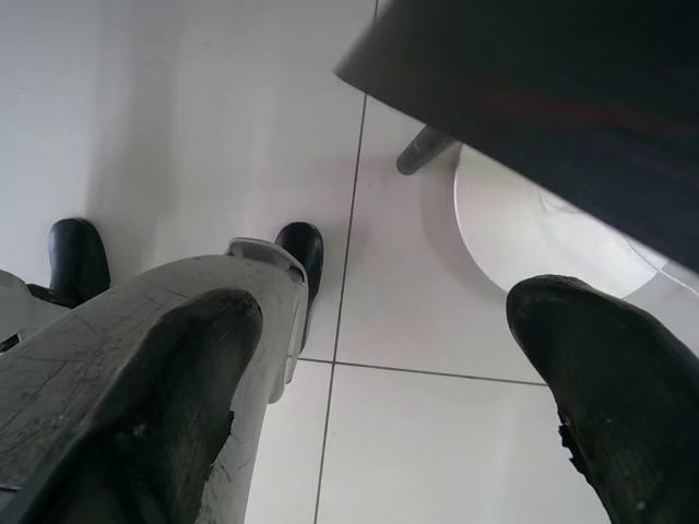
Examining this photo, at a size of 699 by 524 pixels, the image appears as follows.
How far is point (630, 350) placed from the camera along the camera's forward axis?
0.07 metres

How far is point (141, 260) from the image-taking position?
595mm

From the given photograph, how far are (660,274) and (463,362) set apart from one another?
0.869ft

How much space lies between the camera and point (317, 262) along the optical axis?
0.59 meters

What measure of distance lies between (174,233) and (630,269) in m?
0.58

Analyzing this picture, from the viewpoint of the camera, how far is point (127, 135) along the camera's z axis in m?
0.59

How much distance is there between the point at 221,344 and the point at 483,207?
1.737 feet

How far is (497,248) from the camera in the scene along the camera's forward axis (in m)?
0.57

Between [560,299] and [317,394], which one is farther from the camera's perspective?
[317,394]

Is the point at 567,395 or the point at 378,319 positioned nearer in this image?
the point at 567,395

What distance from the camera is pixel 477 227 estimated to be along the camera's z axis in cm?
57.5

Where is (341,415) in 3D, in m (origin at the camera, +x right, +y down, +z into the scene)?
(-0.013, 0.225, 0.627)

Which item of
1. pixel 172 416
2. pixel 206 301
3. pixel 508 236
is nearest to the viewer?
pixel 172 416

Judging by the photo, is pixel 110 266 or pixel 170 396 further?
pixel 110 266

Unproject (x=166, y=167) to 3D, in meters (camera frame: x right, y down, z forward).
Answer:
(-0.245, -0.120, 0.588)

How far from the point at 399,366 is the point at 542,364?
1.780 ft

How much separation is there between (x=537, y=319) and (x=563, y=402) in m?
0.02

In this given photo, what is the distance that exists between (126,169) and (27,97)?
16.1 centimetres

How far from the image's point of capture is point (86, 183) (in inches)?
23.31

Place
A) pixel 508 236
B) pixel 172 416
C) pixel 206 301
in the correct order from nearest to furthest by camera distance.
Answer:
pixel 172 416
pixel 206 301
pixel 508 236

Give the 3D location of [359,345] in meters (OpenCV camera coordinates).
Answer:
(0.013, 0.123, 0.616)

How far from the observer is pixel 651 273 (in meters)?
0.53

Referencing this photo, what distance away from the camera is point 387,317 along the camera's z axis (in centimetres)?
61.2
